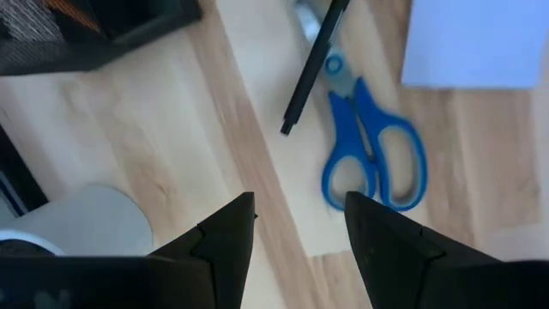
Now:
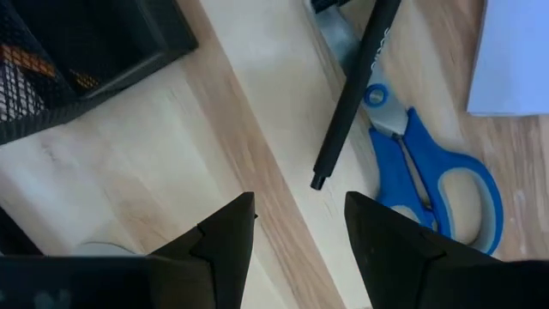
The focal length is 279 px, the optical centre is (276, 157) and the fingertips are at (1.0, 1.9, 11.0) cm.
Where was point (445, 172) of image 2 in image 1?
[385, 129]
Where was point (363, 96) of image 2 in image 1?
[323, 63]
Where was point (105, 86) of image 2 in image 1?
[122, 37]
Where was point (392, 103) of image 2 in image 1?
[345, 71]
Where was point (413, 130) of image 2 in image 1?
[360, 95]
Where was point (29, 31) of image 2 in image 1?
out of view
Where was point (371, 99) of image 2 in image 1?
[329, 66]
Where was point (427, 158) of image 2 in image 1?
[371, 117]
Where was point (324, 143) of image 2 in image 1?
[293, 96]
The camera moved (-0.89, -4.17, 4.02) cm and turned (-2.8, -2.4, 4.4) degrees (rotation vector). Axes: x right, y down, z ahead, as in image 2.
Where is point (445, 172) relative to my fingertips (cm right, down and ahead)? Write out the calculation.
Match in image 1: (385, 129)
Lens distortion: small
Without the rotation = (385, 129) rotated by (2.8, 2.4, -4.4) degrees = (396, 106)
Disparity in y = 106 - 172 = -66 px
Pixels from centre = 106 - 157 = -51 px
Depth = (focal length * move down - pixels from centre * move ahead) / disparity = (279 * (-4.17) - (-51) * 4.02) / (-66) = (-1163.43 - (-205.02)) / (-66) = -958.41 / (-66) = 14.5 cm
Right of the camera = (x - centre x) * depth / focal length = (445 - 276) * 14.5 / 279 = 8.8 cm
Down from the camera = (y - centre y) * depth / focal length = (172 - 157) * 14.5 / 279 = 0.8 cm
From the fingertips = (right, down, depth) - fingertips = (8.8, 0.8, 14.5) - (1.0, 1.9, 11.0) = (7.8, -1.1, 3.5) cm
Between the fingers? no
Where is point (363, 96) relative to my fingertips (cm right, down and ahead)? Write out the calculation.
Match in image 1: (323, 63)
Lens distortion: small
Without the rotation = (323, 63) rotated by (2.8, 2.4, -4.4) degrees = (328, 43)
Disparity in y = 43 - 96 = -53 px
Pixels from centre = 43 - 157 = -114 px
Depth = (focal length * move down - pixels from centre * move ahead) / disparity = (279 * (-4.17) - (-114) * 4.02) / (-53) = (-1163.43 - (-458.28)) / (-53) = -705.15 / (-53) = 13.3 cm
Right of the camera = (x - centre x) * depth / focal length = (363 - 276) * 13.3 / 279 = 4.1 cm
Down from the camera = (y - centre y) * depth / focal length = (96 - 157) * 13.3 / 279 = -2.9 cm
From the fingertips = (right, down, depth) - fingertips = (4.1, -2.9, 13.3) - (1.0, 1.9, 11.0) = (3.1, -4.8, 2.3) cm
Between the fingers? no
